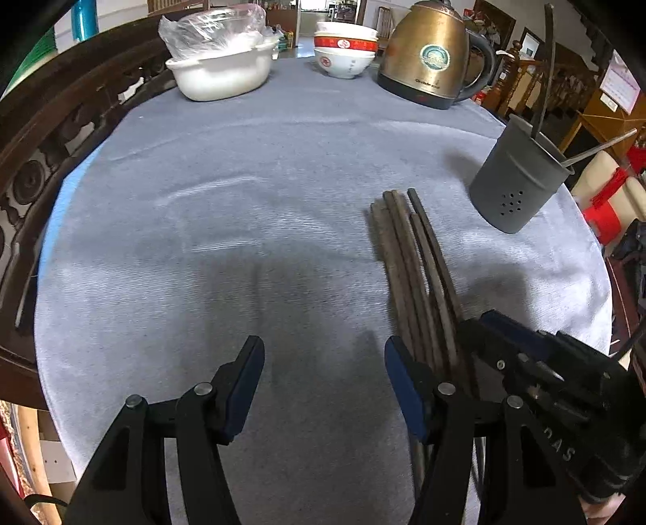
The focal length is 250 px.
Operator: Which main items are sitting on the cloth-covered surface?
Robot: Kettle, bowls, white basin with plastic bag, chopsticks, utensil holder
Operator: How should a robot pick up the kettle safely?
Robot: Grasp it by its handle and keep it upright, in case there is hot water inside.
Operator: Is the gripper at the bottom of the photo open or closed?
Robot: The gripper is open.
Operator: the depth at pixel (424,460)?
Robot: Roughly 10 centimeters
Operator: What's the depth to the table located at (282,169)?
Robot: Roughly 21 centimeters
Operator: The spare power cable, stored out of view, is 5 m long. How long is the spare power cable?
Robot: 5 m
